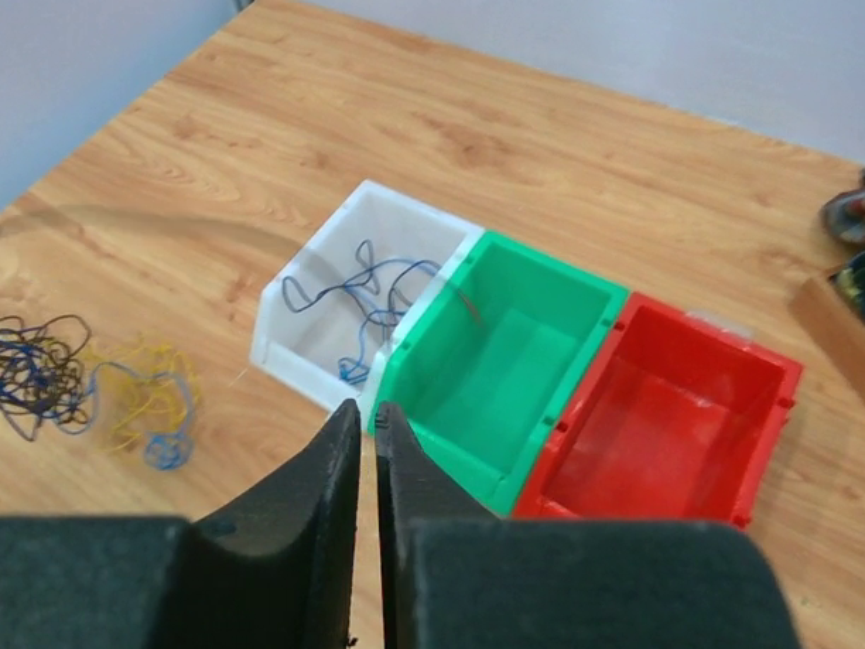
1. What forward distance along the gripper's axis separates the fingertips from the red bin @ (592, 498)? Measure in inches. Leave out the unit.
5
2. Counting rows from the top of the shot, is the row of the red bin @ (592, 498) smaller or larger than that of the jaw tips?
Larger.
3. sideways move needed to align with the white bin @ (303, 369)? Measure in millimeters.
68 to the left
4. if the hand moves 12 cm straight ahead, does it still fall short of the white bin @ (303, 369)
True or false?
True.
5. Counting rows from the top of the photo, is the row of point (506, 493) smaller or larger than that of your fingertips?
Larger.
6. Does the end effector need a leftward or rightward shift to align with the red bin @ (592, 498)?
right
